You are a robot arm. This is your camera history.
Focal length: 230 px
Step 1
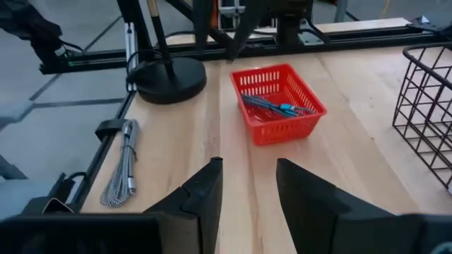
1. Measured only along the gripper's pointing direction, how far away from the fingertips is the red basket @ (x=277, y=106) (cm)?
27.7 cm
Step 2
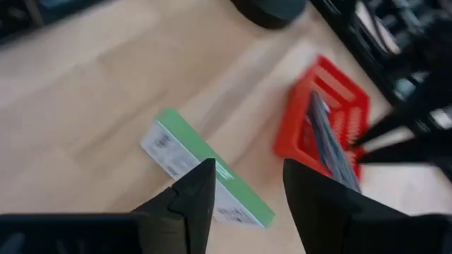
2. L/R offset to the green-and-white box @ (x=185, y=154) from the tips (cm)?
left: 4.1 cm
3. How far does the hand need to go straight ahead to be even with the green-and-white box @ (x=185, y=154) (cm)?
5.6 cm
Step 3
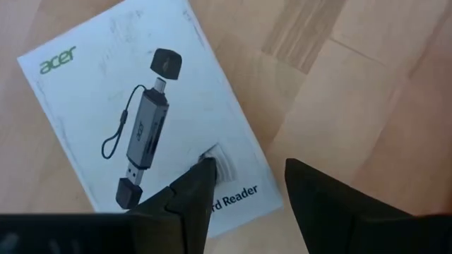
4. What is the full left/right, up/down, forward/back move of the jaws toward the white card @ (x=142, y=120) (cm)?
left: 5.2 cm, then up: 2.0 cm, then forward: 1.1 cm
